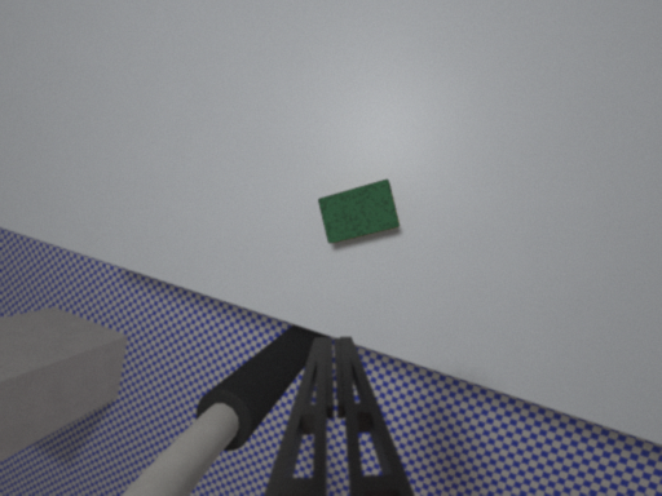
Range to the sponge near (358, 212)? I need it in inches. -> 14.4 in
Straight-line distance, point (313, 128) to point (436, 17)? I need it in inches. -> 7.5 in
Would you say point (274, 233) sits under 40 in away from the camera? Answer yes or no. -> Yes
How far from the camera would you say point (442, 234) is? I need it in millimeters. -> 365 mm
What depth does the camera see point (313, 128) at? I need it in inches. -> 15.7 in
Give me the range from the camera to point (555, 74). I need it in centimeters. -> 33.0 cm
